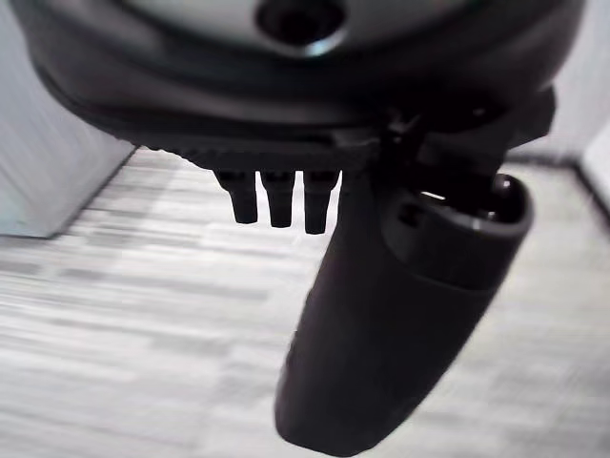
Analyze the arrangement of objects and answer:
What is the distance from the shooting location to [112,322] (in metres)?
0.806

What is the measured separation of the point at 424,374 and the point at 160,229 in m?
1.004

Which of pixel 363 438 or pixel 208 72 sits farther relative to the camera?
pixel 363 438

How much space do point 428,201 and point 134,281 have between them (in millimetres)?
986

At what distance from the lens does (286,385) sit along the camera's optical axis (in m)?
0.116

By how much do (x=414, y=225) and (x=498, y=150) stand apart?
2.0 centimetres

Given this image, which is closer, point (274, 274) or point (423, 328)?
point (423, 328)

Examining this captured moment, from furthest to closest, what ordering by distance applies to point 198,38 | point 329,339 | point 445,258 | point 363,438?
point 363,438
point 329,339
point 445,258
point 198,38

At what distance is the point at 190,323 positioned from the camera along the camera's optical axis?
2.630 ft

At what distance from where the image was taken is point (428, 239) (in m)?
0.061

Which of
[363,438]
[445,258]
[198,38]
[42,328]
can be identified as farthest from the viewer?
[42,328]

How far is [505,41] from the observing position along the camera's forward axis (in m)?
0.041

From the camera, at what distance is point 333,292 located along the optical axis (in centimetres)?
8.3

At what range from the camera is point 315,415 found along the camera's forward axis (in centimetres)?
11.6

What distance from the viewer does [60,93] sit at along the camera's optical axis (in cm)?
7.5

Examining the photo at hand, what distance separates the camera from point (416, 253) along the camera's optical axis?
0.208 feet

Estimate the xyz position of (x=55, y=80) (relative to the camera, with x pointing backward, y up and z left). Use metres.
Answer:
(-0.073, 0.041, 0.065)

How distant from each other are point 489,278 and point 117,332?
95.0 cm

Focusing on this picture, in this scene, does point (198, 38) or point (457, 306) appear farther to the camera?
point (457, 306)

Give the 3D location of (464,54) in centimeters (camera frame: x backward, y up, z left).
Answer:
(-4.2, 2.7, -2.3)

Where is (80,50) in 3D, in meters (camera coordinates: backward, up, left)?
(-0.063, 0.042, 0.050)
